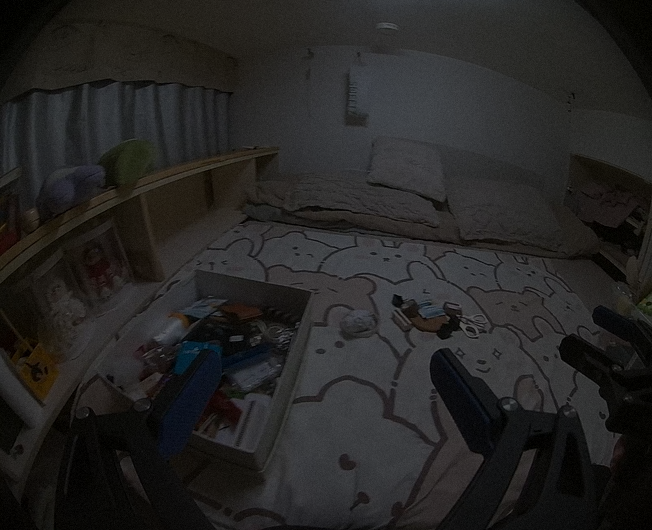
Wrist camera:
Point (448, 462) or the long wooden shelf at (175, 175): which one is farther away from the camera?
long wooden shelf at (175, 175)
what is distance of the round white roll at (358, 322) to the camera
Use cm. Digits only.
50.7
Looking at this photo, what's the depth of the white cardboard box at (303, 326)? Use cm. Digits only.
37.9
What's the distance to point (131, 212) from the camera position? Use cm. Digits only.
47.1
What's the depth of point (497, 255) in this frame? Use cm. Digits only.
86.8
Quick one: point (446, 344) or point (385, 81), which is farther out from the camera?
point (385, 81)
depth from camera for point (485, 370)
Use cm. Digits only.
40.9
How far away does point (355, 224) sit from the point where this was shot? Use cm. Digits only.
100.4
